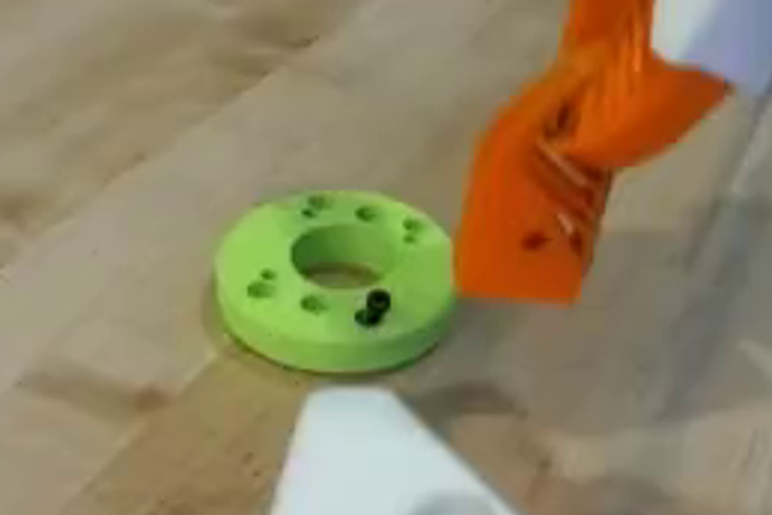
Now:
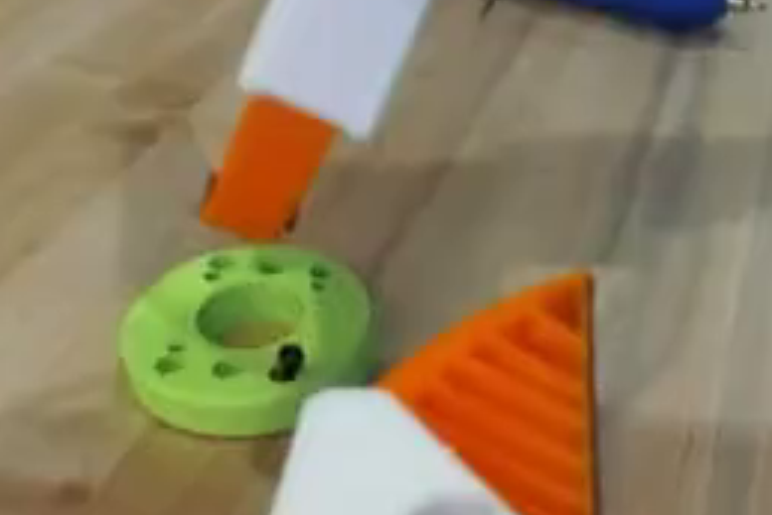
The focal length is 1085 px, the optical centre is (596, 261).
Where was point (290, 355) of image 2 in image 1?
[378, 301]
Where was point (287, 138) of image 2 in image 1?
moved
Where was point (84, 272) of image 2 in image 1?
[185, 189]
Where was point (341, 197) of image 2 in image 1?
[438, 160]
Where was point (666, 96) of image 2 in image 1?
[766, 113]
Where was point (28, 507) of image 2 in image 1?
[107, 403]
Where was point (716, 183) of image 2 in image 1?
out of view
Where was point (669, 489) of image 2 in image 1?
[724, 495]
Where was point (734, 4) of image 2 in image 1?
out of view
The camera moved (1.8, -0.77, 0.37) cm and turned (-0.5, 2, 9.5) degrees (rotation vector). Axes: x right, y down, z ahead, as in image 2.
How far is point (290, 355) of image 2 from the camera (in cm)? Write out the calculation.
Match in image 1: (378, 301)
Lens distortion: small
With the camera's turn undone = (378, 301) rotated by (0.5, -2, -9.5) degrees = (347, 331)
Shift in x = 347 - 290 = 57 px
Pixels from centre = 347 - 596 = -249 px
Depth = (focal length · move right - pixels from centre · move ahead) / shift = (1085 · 1.8 - (-249) · 0.37) / 57 = (1953 - (-92.13)) / 57 = 2045.13 / 57 = 35.9 cm
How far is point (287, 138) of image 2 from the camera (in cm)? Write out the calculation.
Match in image 1: it moved, so can't triangulate
Depth ≈ 29.8 cm
